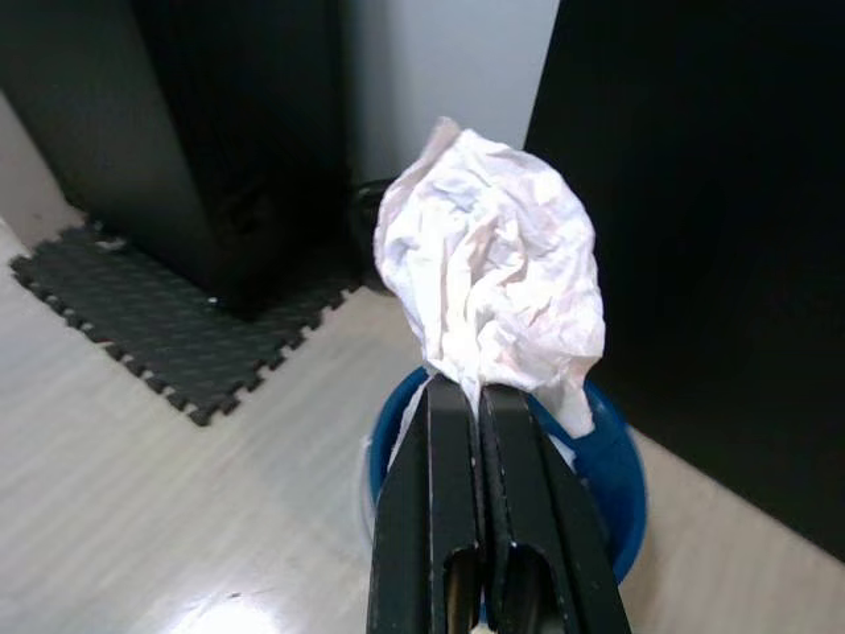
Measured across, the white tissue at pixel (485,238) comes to two inches.
